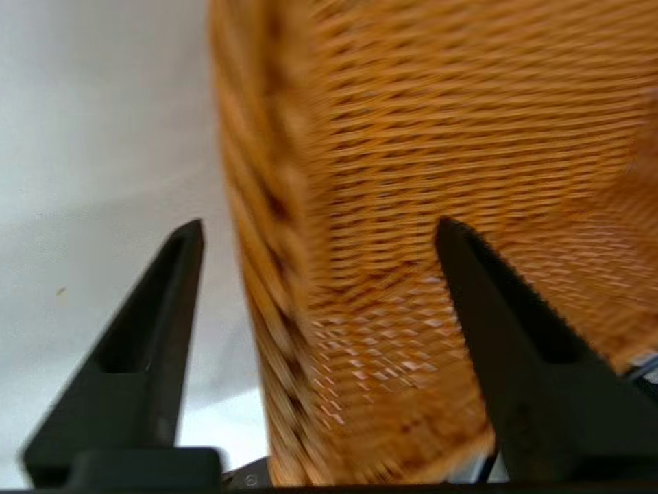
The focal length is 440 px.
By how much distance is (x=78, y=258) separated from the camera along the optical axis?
0.15 m

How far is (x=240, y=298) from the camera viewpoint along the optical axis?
0.20m

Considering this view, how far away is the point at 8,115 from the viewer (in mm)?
118

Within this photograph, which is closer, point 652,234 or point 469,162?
point 469,162

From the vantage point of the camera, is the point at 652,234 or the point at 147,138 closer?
the point at 147,138

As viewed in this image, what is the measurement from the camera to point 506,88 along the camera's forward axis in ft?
0.67

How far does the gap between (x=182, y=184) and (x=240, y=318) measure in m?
0.07

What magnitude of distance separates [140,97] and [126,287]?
71mm

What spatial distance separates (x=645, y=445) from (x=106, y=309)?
0.16 meters

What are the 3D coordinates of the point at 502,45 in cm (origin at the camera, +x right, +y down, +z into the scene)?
(7.2, -8.4, 19.1)

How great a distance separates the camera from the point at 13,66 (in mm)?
114

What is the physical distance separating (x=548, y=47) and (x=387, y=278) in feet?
0.41

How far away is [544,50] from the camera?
204mm

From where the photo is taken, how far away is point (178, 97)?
0.14m

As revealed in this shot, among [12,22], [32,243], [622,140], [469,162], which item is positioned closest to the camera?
[12,22]

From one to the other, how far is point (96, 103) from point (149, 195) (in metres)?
0.03

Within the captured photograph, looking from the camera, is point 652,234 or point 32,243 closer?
point 32,243

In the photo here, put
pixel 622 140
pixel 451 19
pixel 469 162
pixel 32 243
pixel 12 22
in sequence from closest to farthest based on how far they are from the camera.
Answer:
1. pixel 12 22
2. pixel 32 243
3. pixel 451 19
4. pixel 469 162
5. pixel 622 140

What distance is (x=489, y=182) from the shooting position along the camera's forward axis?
0.747ft

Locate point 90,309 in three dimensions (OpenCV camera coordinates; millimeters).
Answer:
(-90, 24, 160)

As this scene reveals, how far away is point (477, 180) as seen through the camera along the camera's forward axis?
0.22 metres

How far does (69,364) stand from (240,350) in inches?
2.96

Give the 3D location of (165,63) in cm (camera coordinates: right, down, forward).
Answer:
(-5.1, -5.7, 13.4)
